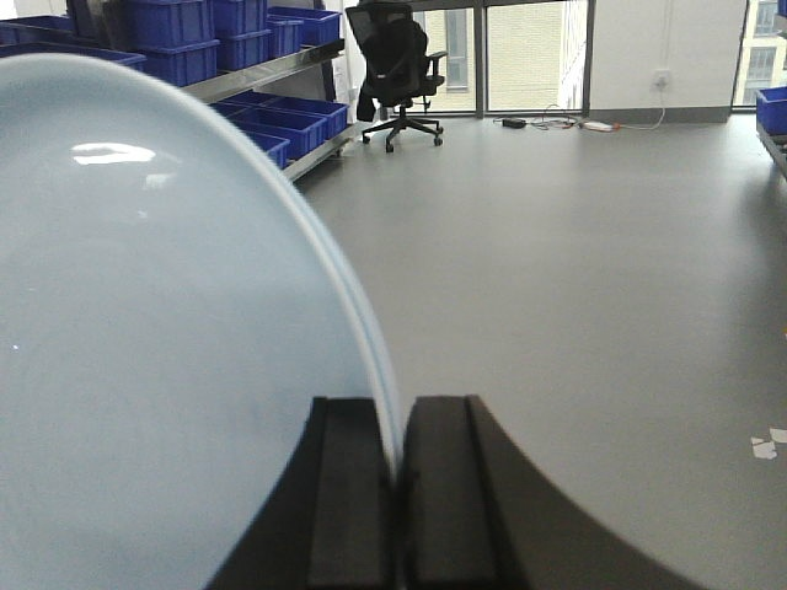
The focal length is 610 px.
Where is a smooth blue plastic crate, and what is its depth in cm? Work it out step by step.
Location: (241, 52)
Endpoints: (241, 34), (247, 67)
Size in pixels = √((247 − 241)² + (67 − 34)²) = 34 px
Physical size ≈ 15.0 cm
Distance = focal length × physical size ÷ size in pixels = 610 × 15.0 ÷ 34 = 269.1 cm
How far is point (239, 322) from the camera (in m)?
0.144
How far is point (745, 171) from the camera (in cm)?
324.1
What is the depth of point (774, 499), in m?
1.300
